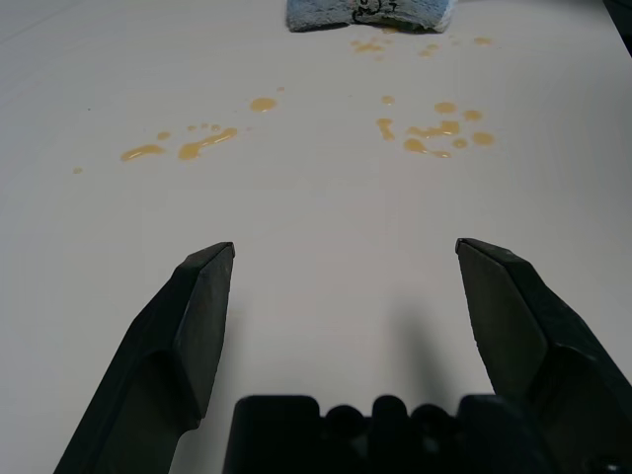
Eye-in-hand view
<question>If you measured straight from the spot at pixel 493,225 to the spot at pixel 155,95 with a ruler, what would you get? Round it.</question>
<answer>around 0.27 m</answer>
<question>How far do you reckon the spot at pixel 156,207 is from the spot at pixel 542,106? Round it.</question>
<answer>around 0.27 m</answer>
<question>Which one's nearer, the spot at pixel 155,95 or the spot at pixel 156,207?</question>
<answer>the spot at pixel 156,207</answer>
<question>Depth of the spot at pixel 493,225 from the viewer? Round it.</question>
<answer>around 0.20 m</answer>
<question>Which is at a greater distance from the camera, the spot at pixel 542,106 or the spot at pixel 448,276?</question>
<answer>the spot at pixel 542,106</answer>
<question>Depth of the spot at pixel 49,195 from the viewer? Round it.</question>
<answer>around 0.23 m</answer>
<question>What is the distance between the camera and the spot at pixel 151,95? Round it.</question>
<answer>around 0.32 m</answer>
<question>How far would I have to move to get from the spot at pixel 151,95 to the spot at pixel 448,276 in a straight line? Round it.</question>
<answer>around 0.28 m</answer>
